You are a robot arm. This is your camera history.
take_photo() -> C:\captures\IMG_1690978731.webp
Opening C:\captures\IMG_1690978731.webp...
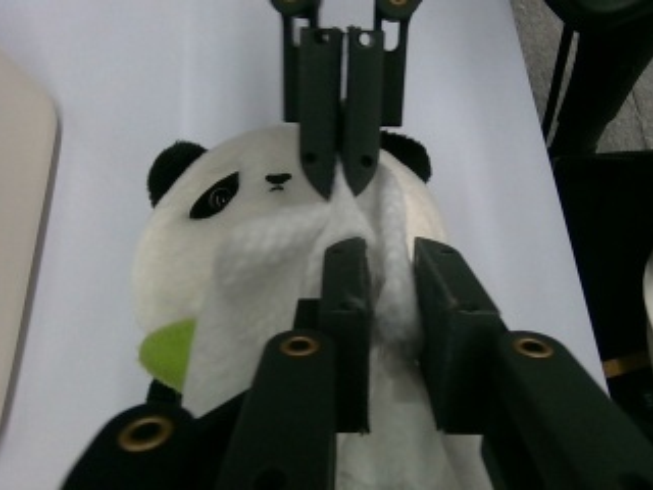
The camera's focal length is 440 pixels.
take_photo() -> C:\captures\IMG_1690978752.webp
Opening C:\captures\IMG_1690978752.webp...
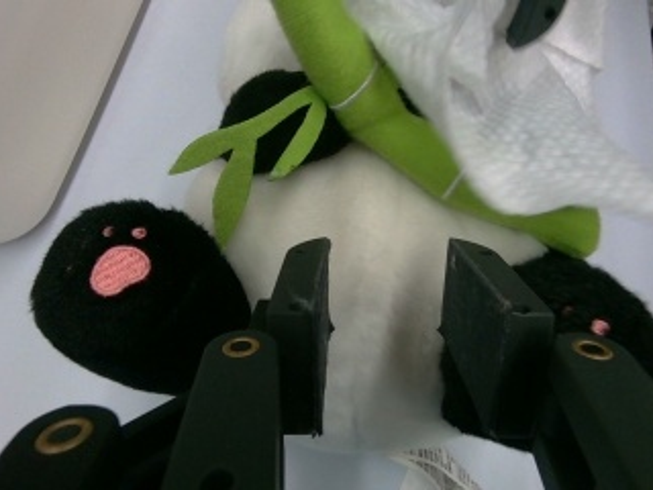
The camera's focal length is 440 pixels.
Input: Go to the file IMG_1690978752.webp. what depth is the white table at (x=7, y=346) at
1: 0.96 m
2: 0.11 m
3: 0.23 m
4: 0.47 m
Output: 3
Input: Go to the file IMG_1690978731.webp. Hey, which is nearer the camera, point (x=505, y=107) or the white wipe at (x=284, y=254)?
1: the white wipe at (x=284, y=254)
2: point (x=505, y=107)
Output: 1
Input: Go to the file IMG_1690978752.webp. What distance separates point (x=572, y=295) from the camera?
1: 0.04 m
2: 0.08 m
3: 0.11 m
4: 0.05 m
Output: 3
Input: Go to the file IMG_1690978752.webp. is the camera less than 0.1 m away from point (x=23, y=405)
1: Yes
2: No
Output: 2
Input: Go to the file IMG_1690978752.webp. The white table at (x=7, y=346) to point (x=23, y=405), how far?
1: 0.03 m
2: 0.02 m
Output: 1
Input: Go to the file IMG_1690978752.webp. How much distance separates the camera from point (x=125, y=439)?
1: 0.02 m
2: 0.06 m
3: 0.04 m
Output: 2
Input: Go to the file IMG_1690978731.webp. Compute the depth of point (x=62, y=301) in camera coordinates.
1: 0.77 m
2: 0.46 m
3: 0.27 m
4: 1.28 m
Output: 3
